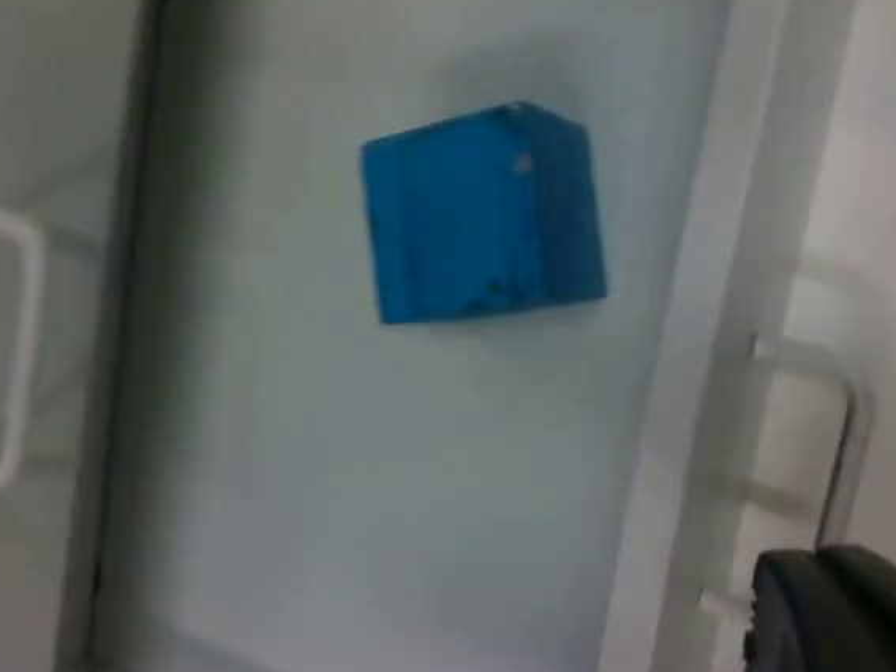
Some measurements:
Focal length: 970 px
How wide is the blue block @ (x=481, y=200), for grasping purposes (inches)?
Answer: 2.7 in
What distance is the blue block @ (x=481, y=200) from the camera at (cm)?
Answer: 24.8 cm
